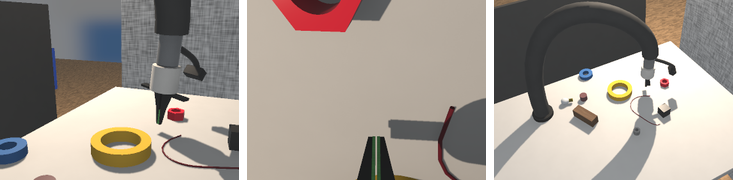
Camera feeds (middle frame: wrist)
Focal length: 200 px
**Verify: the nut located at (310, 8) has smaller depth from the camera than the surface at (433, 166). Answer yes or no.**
Yes.

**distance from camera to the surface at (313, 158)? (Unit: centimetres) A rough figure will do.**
Estimated at 18 cm.

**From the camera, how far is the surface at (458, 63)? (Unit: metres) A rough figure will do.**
Close to 0.11 m.

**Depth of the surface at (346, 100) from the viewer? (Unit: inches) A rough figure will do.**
Maybe 5 in.

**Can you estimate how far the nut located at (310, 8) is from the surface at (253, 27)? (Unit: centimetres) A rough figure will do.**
roughly 4 cm

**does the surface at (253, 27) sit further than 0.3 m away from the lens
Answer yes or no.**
No.

